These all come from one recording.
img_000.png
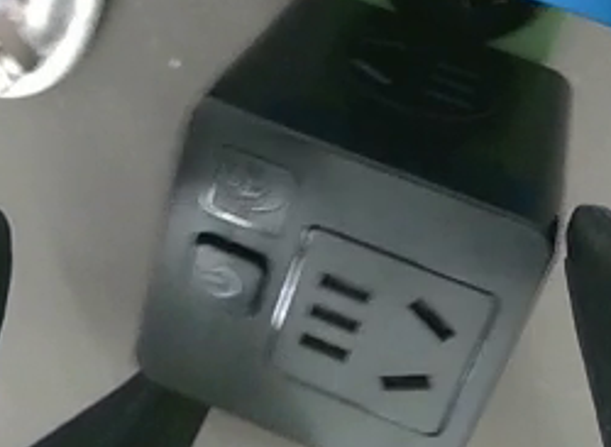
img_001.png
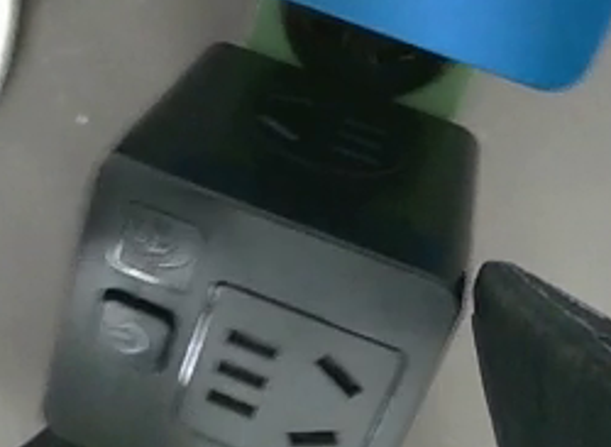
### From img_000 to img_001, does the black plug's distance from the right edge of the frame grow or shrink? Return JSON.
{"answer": "grow"}

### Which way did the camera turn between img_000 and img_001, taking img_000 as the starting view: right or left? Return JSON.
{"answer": "right"}

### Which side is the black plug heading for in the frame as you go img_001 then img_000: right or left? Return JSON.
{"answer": "right"}

